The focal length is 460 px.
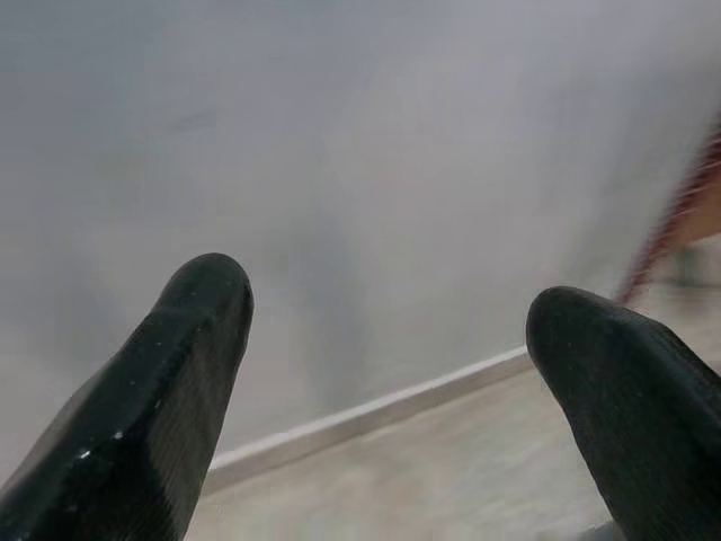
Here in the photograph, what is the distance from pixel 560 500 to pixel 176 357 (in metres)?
0.958

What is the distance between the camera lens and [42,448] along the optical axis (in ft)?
0.185

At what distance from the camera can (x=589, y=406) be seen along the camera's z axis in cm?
8.2

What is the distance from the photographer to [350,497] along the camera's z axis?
85.1 centimetres

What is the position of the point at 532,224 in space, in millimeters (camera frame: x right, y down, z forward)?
(289, -79, 779)

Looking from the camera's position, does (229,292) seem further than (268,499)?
No

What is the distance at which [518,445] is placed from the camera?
2.965 feet

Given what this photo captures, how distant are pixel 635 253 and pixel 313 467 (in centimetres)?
79.7

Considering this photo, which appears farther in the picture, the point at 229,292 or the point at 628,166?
the point at 628,166

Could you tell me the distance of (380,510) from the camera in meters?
0.836

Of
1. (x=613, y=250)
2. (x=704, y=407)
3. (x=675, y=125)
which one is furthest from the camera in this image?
(x=613, y=250)

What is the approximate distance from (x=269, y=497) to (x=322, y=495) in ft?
0.326

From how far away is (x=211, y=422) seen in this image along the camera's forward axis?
0.252 feet

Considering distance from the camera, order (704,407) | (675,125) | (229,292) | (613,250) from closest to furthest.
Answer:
(704,407) → (229,292) → (675,125) → (613,250)

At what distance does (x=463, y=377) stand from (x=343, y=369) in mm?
303

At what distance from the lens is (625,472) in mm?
72

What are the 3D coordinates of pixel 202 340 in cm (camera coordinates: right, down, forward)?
(-2.5, 1.1, 7.0)

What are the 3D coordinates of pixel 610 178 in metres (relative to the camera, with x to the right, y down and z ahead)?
(0.432, -0.162, 0.793)

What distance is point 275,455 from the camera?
2.779ft

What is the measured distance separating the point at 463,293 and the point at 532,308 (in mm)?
715

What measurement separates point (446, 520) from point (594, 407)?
86.2 centimetres

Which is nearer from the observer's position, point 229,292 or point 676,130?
point 229,292

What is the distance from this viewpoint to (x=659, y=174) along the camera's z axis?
83.3 centimetres
